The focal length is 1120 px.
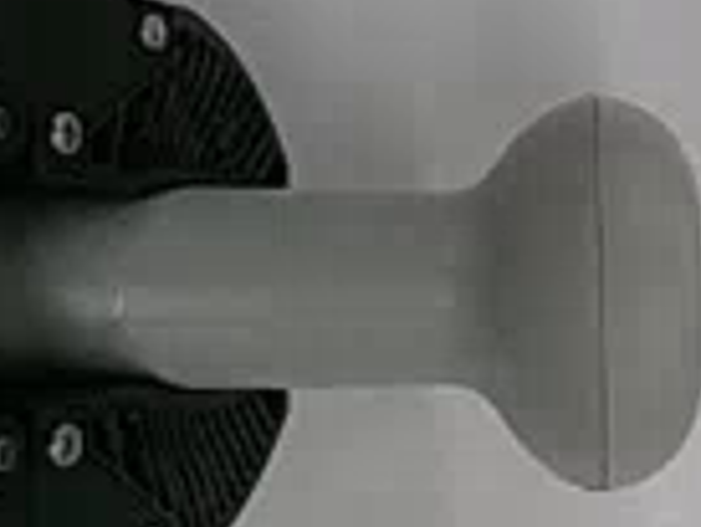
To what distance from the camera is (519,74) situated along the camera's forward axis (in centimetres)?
28.3

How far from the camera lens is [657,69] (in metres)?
0.300

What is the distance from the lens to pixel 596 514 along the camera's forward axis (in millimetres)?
278

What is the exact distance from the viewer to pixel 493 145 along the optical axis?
0.277m

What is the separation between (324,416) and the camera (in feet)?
0.834

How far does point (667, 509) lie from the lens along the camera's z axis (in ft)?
0.937

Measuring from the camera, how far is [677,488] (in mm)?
288
